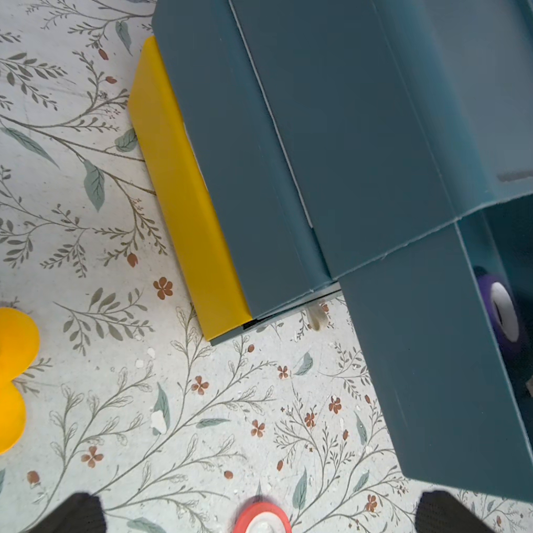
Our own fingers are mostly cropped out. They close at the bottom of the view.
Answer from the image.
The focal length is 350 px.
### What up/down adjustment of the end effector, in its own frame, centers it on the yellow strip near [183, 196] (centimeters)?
Move 4.2cm up.

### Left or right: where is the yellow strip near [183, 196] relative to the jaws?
Pretty sure it's left.

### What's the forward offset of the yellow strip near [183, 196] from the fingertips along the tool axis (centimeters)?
About 19.9cm.

